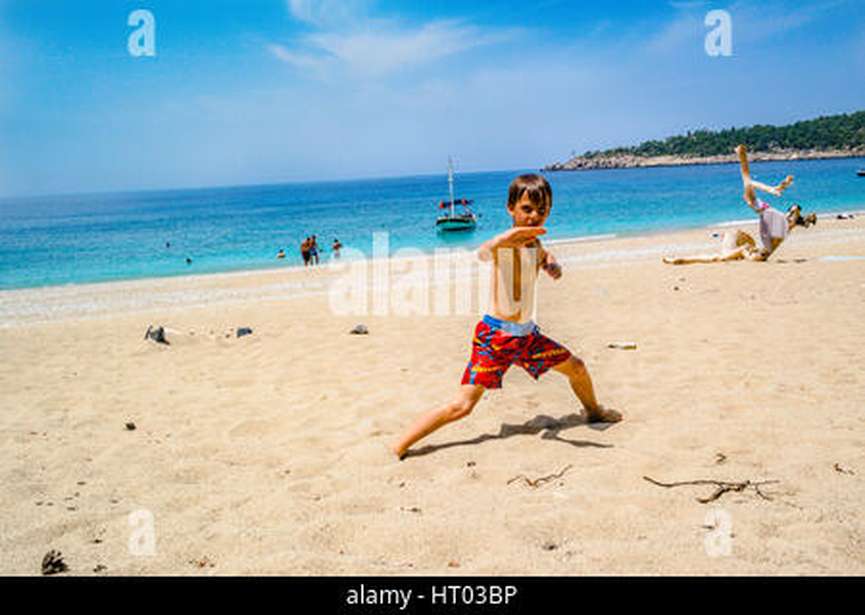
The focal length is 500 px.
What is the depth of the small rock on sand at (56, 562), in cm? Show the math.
Opposite edges: (40, 565), (68, 565)
Physical size ≈ 12.9 cm
Size in pixels = 68 - 40 = 28 px
Distance from the camera = focal length × physical size / size in pixels = 500 × 12.9 / 28 = 230.4 cm
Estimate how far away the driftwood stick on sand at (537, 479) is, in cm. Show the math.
Opposite edges: (506, 482), (571, 468)
Physical size ≈ 39.5 cm
Size in pixels = √((571 - 506)² + (482 - 468)²) = 66 px
Distance from the camera = focal length × physical size / size in pixels = 500 × 39.5 / 66 = 299.2 cm
